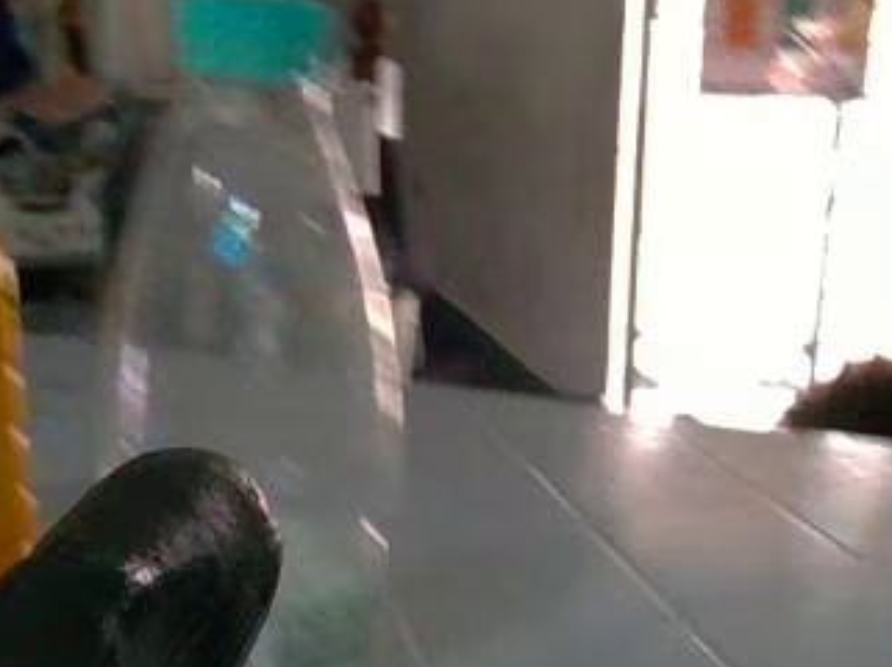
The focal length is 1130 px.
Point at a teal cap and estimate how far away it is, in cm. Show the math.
Position in the image: (237, 34)
Opposite edges: (175, 32), (330, 40)
Size in pixels = sqrt((330 - 175)**2 + (40 - 32)**2) = 155 px
Actual size ~ 3.2 cm
Distance = focal length * actual size / size in pixels = 1130 * 3.2 / 155 = 23.3 cm
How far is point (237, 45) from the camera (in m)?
0.23
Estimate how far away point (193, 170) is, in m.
0.23
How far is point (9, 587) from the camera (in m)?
0.07
